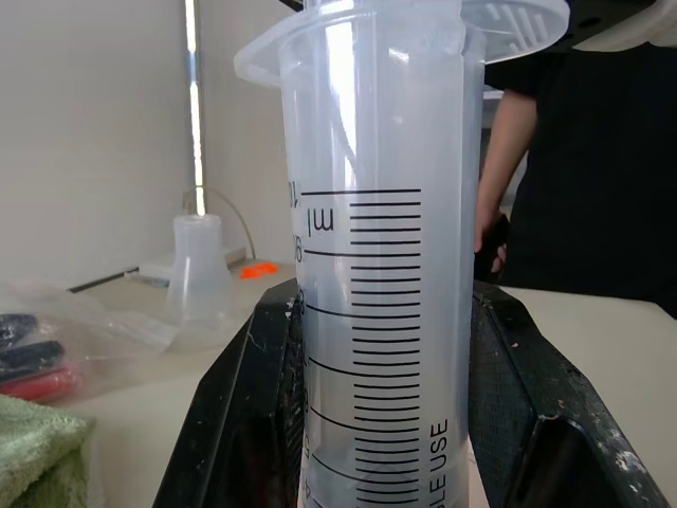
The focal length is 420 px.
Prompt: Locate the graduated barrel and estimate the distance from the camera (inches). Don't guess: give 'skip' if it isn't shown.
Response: (383, 266), 3 inches

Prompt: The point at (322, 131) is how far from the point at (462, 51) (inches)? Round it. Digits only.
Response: 1

